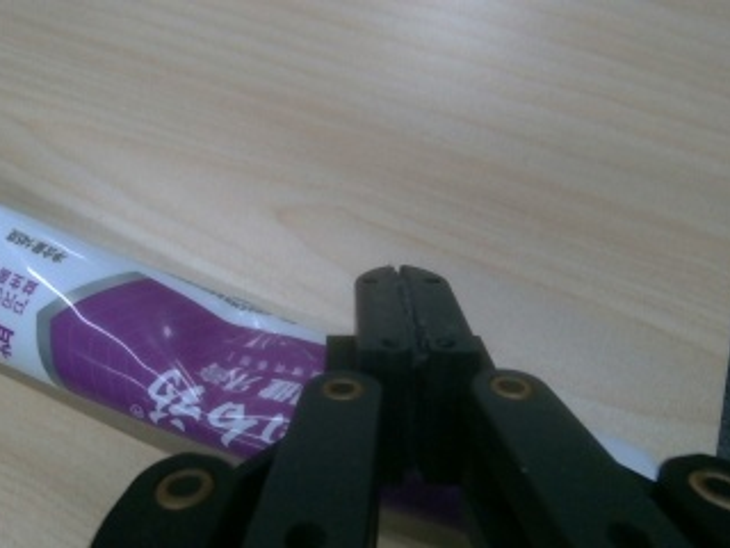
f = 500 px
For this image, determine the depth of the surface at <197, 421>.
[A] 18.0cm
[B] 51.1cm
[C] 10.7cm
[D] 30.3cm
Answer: C
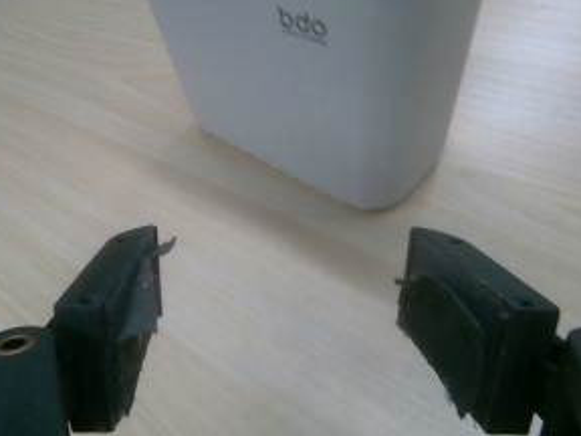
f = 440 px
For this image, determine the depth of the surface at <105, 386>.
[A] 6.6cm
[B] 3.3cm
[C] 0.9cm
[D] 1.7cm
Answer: A
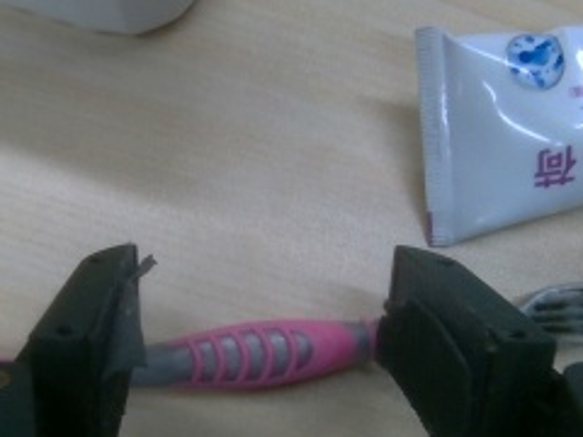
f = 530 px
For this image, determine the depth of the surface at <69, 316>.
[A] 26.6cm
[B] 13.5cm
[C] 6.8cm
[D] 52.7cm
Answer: C
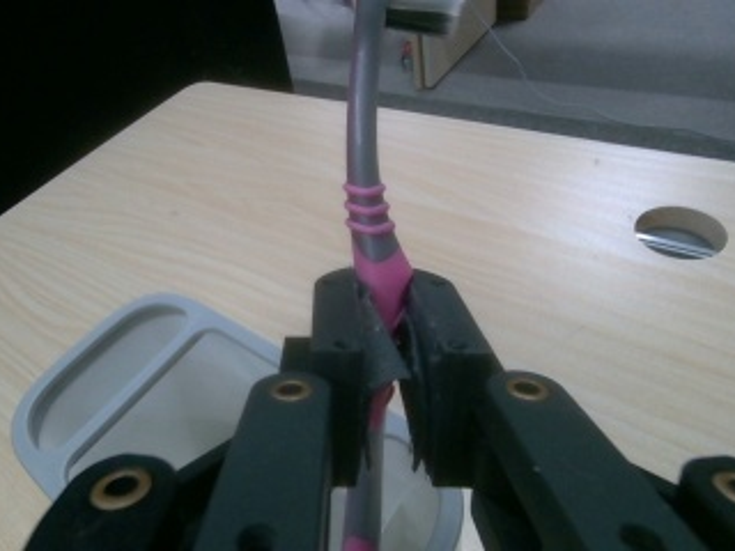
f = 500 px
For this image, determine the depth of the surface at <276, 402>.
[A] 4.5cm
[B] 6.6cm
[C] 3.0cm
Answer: B
